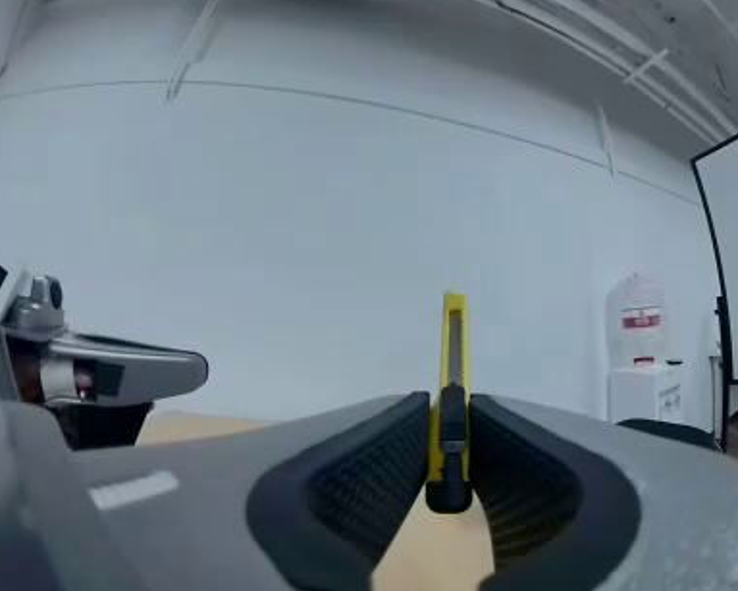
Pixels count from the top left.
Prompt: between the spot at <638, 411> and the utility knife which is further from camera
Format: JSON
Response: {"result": "spot at <638, 411>"}

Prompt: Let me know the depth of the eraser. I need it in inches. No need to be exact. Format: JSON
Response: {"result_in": null}

